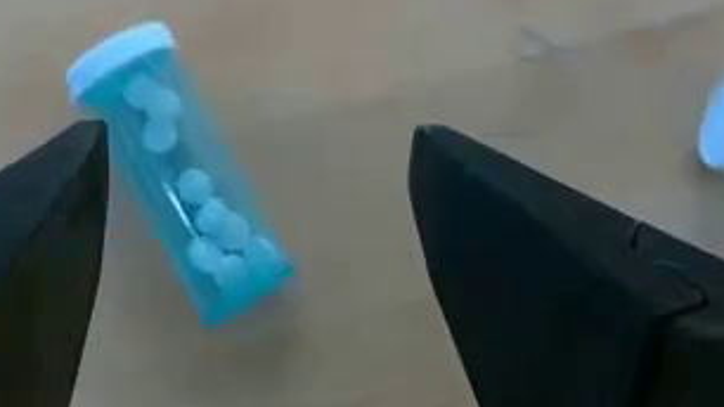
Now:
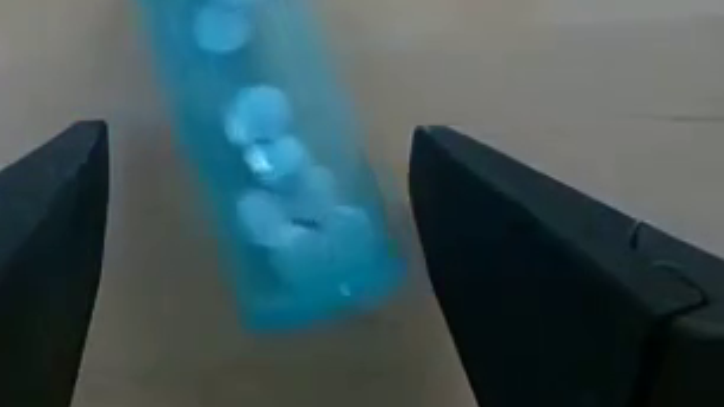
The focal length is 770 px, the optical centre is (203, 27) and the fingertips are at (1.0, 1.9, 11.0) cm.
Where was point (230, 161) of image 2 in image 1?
[179, 221]
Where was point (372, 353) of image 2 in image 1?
[290, 330]
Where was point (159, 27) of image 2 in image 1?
[118, 140]
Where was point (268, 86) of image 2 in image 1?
[194, 169]
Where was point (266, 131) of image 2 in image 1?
[197, 197]
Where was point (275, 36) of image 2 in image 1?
[193, 136]
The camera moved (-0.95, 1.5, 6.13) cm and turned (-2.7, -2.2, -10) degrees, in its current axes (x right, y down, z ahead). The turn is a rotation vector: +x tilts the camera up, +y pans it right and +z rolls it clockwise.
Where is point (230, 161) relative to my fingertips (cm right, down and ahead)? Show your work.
Match in image 1: (179, 221)
Lens distortion: small
Without the rotation = (179, 221) rotated by (2.7, 2.2, 10) degrees = (179, 178)
Parallax in x = 179 - 230 = -51 px
Pixels from centre = 179 - 203 = -24 px
Depth = (focal length · move right - pixels from centre · move ahead) / parallax = (770 · (-0.95) - (-24) · 6.13) / (-51) = (-731.5 - (-147.12)) / (-51) = -584.38 / (-51) = 11.5 cm
Right of the camera = (x - centre x) · depth / focal length = (230 - 203) · 11.5 / 770 = 0.4 cm
Down from the camera = (y - centre y) · depth / focal length = (161 - 27) · 11.5 / 770 = 2.0 cm
Offset = (right, down, depth) - fingertips = (0.4, 2.0, 11.5) - (1.0, 1.9, 11.0) = (-0.6, 0.1, 0.5) cm
Is that point where the fingertips would close? yes
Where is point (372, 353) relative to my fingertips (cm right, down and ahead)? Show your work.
Match in image 1: (290, 330)
Lens distortion: small
Without the rotation = (290, 330) rotated by (2.7, 2.2, 10) degrees = (268, 303)
Parallax in x = 268 - 372 = -104 px
Pixels from centre = 268 - 203 = 65 px
Depth = (focal length · move right - pixels from centre · move ahead) / parallax = (770 · (-0.95) - 65 · 6.13) / (-104) = (-731.5 - 398.45) / (-104) = -1129.95 / (-104) = 10.9 cm
Right of the camera = (x - centre x) · depth / focal length = (372 - 203) · 10.9 / 770 = 2.4 cm
Down from the camera = (y - centre y) · depth / focal length = (353 - 27) · 10.9 / 770 = 4.6 cm
Offset = (right, down, depth) - fingertips = (2.4, 4.6, 10.9) - (1.0, 1.9, 11.0) = (1.4, 2.7, -0.1) cm
Is that point where the fingertips would close? no
